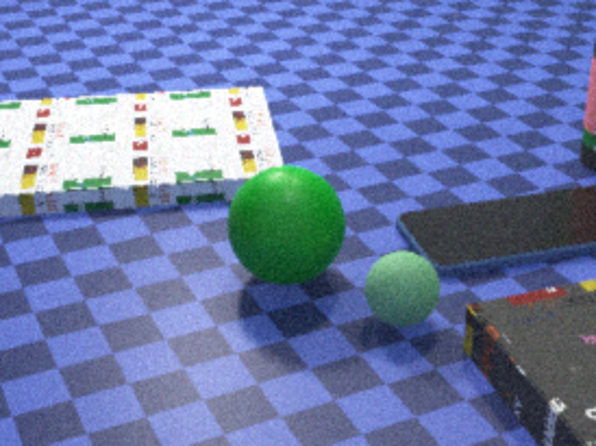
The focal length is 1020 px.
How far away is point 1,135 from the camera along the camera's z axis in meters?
0.73

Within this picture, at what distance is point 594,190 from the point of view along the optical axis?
26.05 inches

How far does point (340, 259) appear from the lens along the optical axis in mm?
605

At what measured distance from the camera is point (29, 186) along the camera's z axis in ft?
2.18

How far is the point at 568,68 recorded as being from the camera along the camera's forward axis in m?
0.89

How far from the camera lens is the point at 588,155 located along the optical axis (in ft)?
2.32

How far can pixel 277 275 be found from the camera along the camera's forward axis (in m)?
0.56

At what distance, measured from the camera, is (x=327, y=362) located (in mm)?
515

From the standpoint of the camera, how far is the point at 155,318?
0.55 m
